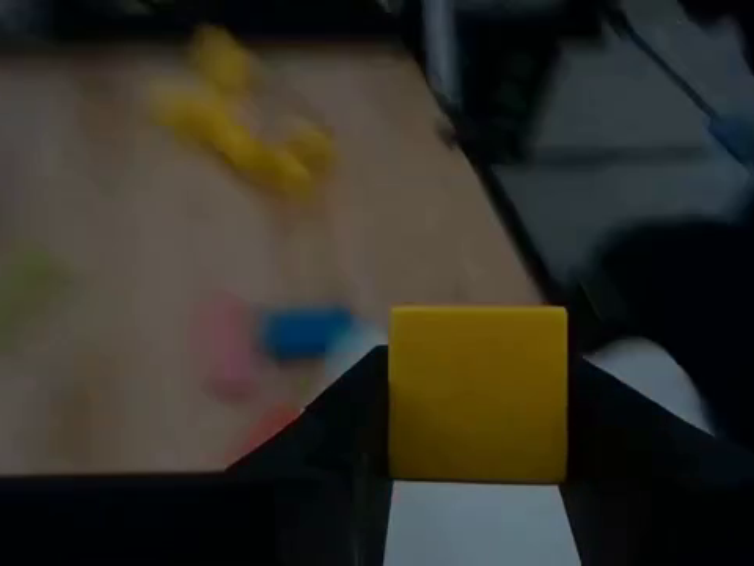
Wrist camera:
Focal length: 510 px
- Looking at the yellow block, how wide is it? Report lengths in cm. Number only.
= 3.0
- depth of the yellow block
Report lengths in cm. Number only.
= 8.6
